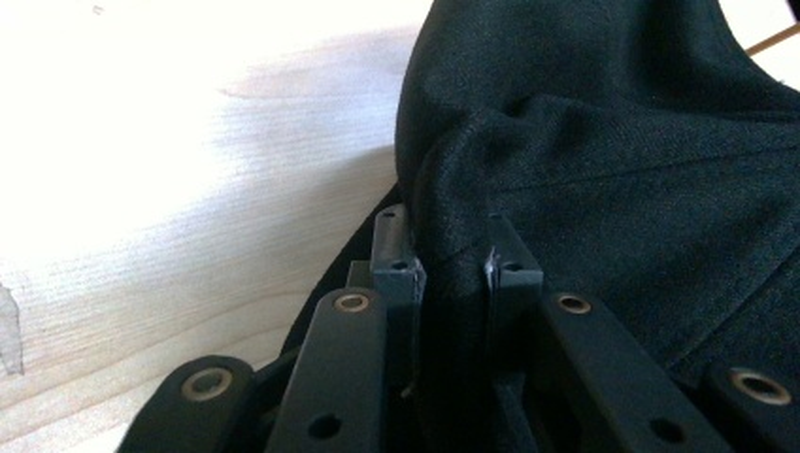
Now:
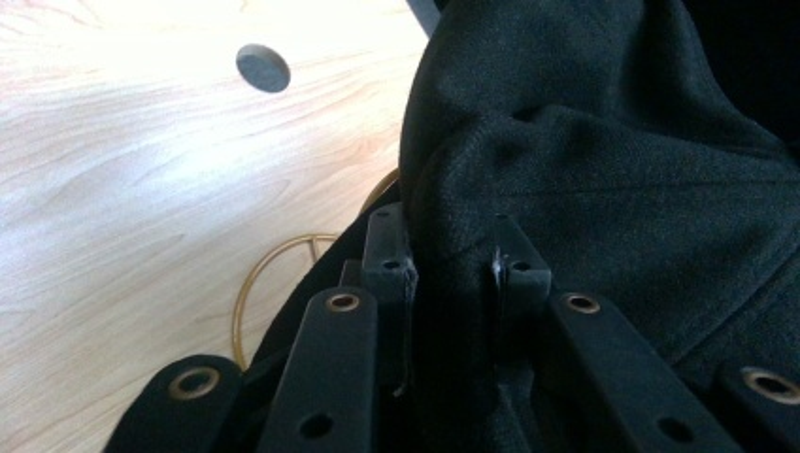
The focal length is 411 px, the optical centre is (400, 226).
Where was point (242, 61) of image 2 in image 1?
out of view
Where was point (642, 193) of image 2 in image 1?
moved
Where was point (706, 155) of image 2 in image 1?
moved
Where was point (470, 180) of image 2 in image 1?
on the gripper
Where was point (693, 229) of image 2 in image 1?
moved
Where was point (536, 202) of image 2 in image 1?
moved
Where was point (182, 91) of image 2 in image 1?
out of view
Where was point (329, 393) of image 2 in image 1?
on the gripper
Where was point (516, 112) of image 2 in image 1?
moved
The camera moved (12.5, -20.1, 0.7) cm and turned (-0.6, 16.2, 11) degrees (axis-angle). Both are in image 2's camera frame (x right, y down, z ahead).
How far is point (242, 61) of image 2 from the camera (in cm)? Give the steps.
In image 1: out of view, so can't triangulate
Depth by eye ≈ 35.9 cm
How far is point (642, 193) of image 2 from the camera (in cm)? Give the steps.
In image 1: it moved, so can't triangulate
Depth by eye ≈ 15.4 cm
